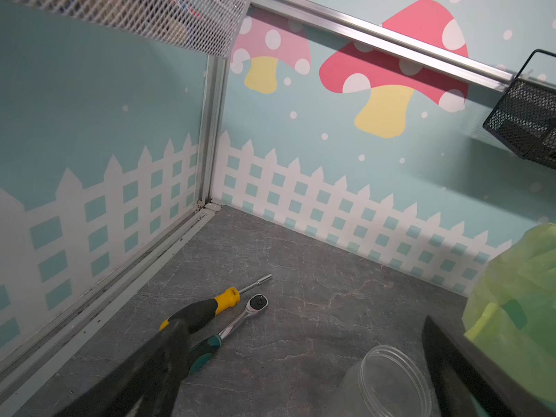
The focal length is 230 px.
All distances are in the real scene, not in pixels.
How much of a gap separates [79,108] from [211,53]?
174mm

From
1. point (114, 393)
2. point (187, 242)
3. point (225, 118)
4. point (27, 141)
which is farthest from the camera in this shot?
point (225, 118)

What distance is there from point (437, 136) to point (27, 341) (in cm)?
71.4

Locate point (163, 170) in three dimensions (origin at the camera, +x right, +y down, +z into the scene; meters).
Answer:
(-0.213, -0.068, 0.462)

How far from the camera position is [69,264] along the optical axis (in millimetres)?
347

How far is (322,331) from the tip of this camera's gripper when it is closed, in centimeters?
31.5

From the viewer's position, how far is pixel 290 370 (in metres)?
0.32

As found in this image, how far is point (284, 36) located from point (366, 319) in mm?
530

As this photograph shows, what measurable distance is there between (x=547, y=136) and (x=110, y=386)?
46.6cm

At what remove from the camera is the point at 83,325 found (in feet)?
1.09

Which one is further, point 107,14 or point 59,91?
point 59,91

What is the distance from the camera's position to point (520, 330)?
20.0 cm

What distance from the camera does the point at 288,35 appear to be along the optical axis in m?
0.45

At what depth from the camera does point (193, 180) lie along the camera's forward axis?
23.08 inches

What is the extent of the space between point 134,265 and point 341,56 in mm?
527

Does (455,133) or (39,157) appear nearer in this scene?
(39,157)

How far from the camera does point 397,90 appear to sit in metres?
0.44

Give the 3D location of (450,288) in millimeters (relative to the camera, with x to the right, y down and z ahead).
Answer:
(466, 202, 586)

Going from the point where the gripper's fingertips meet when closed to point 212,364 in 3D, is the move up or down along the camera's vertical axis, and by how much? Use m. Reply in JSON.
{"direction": "down", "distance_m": 0.132}

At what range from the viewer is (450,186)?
48.8cm

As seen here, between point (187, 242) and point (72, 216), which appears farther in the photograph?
point (187, 242)

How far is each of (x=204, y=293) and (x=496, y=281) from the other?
15.51 inches

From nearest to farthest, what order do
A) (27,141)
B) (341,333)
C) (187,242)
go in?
(27,141)
(341,333)
(187,242)

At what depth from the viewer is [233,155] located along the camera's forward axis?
582 mm

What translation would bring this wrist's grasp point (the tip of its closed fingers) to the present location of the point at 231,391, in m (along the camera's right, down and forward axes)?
(-0.063, 0.151, 0.187)

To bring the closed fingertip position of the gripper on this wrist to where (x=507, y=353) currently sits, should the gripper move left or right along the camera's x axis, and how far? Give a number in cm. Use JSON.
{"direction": "right", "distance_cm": 20.8}

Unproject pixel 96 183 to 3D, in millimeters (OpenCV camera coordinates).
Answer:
(-240, -32, 339)
